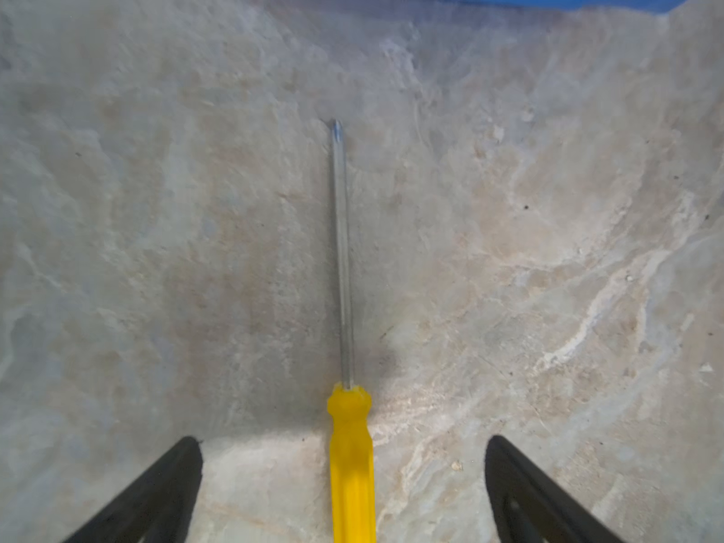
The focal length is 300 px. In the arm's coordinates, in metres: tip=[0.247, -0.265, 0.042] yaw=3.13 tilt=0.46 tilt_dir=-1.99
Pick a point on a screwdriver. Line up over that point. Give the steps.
Screwdriver: at (348, 404)
Spot straight below the gripper: (330, 413)
Error right in the picture ≈ 0.007 m
Error up in the picture ≈ 0.004 m
Picture right, in the arm's axes = (cos(yaw), sin(yaw)) = (cos(3.13), sin(3.13)) = (-1.000, 0.012)
Picture up, in the arm's axes = (-sin(yaw), cos(yaw)) = (-0.012, -1.000)
Move = error right * picture right + error up * picture up = 0.007 * (-1.000, 0.012) + 0.004 * (-0.012, -1.000) = (-0.007, -0.004) m
Target = tip + move = (0.247, -0.265) + (-0.007, -0.004) = (0.240, -0.269) m
Distance to move = sqrt((-0.007)^2 + (-0.004)^2) = 0.008 m
Lined up before moving (within 0.02 m)? 0.008 < 0.02, so yes
